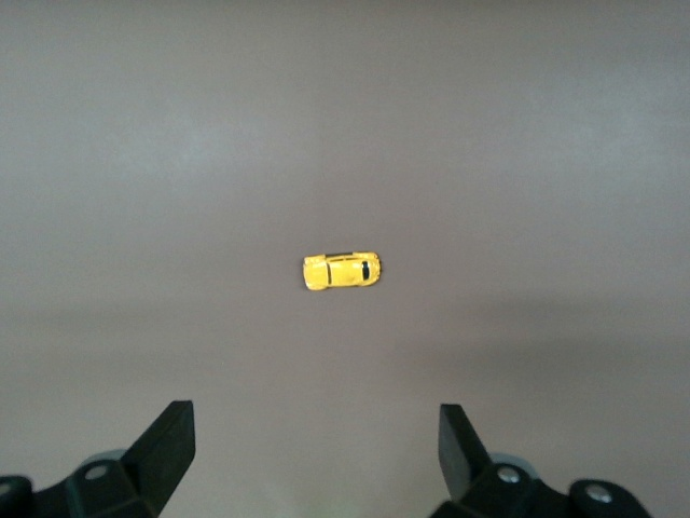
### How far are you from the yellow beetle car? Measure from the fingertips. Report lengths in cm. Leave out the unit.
40.1

